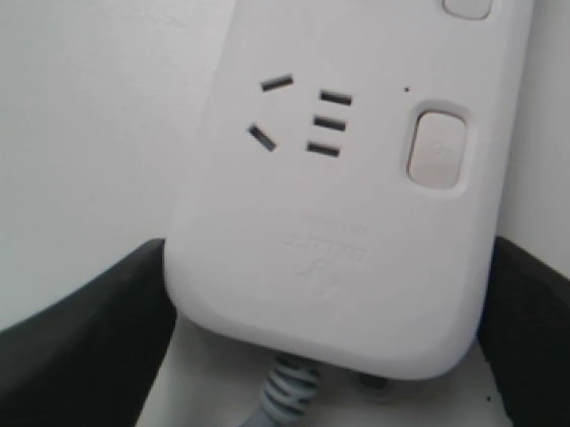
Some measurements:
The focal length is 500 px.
- Is the switch's pixel column index in the image higher than the power strip's?
- Yes.
- If a finger tracing straight across the picture must touch the switch before the power strip, does it start from the right or left?
- Right.
